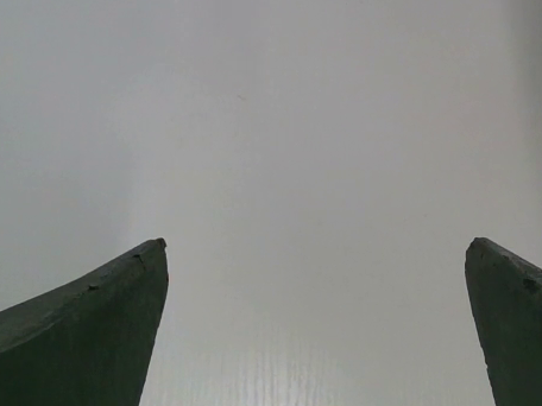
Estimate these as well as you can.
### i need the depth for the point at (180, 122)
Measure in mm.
~313mm

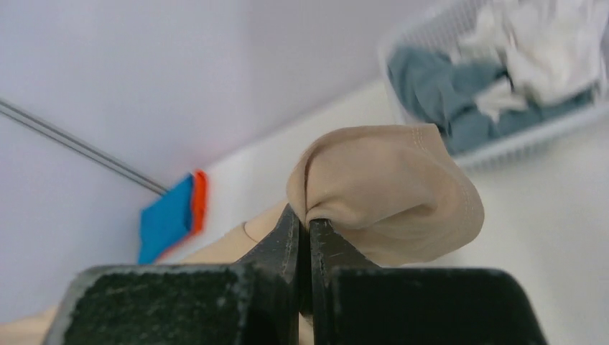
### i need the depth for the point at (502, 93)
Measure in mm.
~410mm

